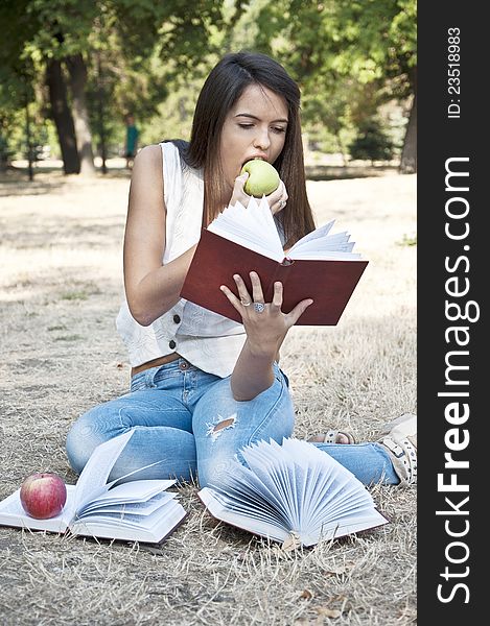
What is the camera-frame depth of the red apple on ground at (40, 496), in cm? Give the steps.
Edge pixels: (19, 496), (66, 496)
True size across the line of sight ~ 13.3 cm
Apparent size = 66 - 19 = 47 px
Focal length ~ 940 px
Depth = focal length * true size / apparent size = 940 * 13.3 / 47 = 266.0 cm
